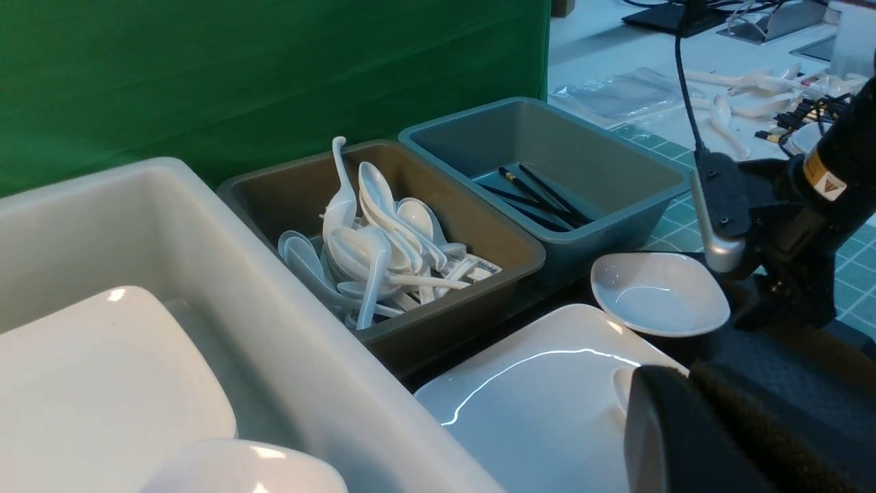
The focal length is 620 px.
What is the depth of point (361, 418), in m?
0.380
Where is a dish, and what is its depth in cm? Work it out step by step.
Location: (658, 292)
Endpoints: (594, 295), (723, 295)
Size in the image = 723 - 594 = 129 px
Real size: about 12.8 cm
Distance from the camera = focal length * real size / size in the image = 620 * 12.8 / 129 = 61.5 cm
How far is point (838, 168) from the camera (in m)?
0.411
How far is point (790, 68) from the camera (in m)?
1.244
